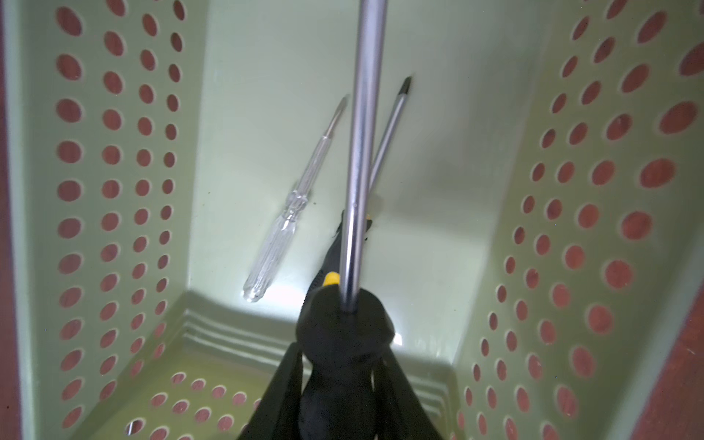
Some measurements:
Prompt: From this vantage point, how far off is the point at (323, 249), in centimetres? Use a full sentence.
Response: The distance between the lens and the point at (323, 249) is 16.1 cm.

Prompt: which one closer to camera, the point at (98, 390) or the point at (566, 163)? Use a full sentence.
Response: Comparing the point at (98, 390) with the point at (566, 163), the nearer to the camera is the point at (566, 163).

Prompt: In this picture, how far from the camera is the point at (307, 146), in centimetres? Use a full sentence.
Response: Relative to the camera, the point at (307, 146) sits at a depth of 15.3 cm.

